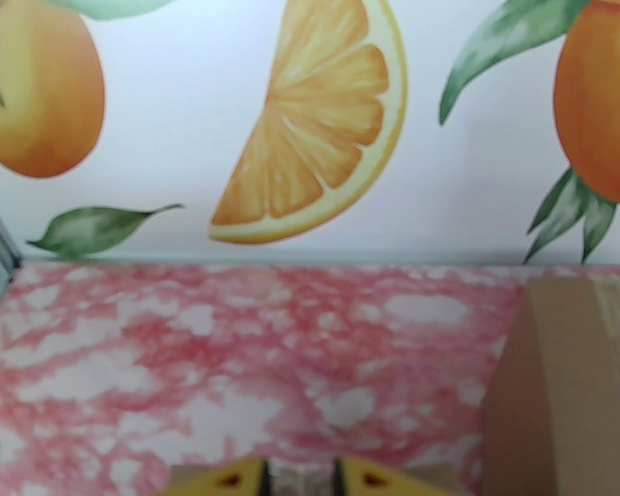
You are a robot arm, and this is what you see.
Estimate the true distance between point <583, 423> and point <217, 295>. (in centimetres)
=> 39.6 centimetres
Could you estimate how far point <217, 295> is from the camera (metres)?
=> 0.485 metres
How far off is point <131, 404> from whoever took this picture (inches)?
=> 15.3 inches
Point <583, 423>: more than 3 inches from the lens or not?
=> Yes
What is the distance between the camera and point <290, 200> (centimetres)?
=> 47.5 centimetres
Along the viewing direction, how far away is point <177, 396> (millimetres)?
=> 392 millimetres
